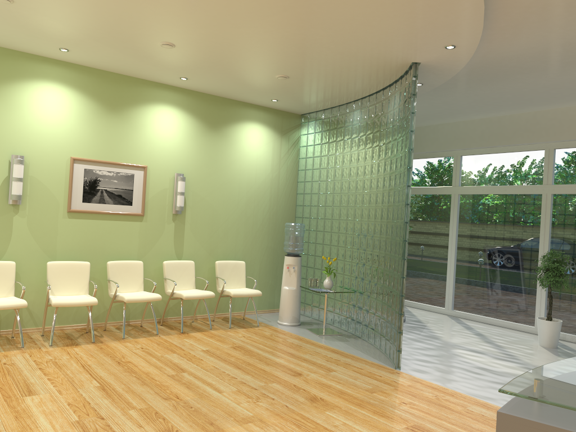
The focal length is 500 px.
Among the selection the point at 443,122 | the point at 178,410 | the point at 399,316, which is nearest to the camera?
the point at 178,410

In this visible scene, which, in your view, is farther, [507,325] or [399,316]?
[507,325]

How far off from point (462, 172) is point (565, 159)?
1.77 meters

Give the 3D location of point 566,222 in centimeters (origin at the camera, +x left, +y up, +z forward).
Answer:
(-421, -10, 755)

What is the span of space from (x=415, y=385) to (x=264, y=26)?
376cm

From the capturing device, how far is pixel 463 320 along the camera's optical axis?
339 inches

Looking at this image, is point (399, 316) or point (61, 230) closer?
point (399, 316)

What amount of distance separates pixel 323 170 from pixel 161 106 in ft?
8.68

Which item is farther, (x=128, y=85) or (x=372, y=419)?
(x=128, y=85)

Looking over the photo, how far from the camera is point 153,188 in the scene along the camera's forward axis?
695cm

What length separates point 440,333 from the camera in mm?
7445

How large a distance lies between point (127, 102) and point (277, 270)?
3515 mm

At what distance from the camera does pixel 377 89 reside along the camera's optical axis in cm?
660

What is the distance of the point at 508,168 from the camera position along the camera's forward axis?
8323mm

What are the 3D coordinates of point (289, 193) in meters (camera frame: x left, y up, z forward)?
(-0.03, 0.38, 8.41)

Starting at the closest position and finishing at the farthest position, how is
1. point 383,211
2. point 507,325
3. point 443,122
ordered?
point 383,211
point 507,325
point 443,122

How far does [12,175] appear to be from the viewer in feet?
19.0

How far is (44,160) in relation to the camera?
20.0 ft

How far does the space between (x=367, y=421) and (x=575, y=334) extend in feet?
16.3

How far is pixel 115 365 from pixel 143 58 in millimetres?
3472

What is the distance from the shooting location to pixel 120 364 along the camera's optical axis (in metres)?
5.03

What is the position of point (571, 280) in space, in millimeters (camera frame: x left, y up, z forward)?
(-4234, -969, 7442)

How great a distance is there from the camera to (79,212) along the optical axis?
20.9 feet
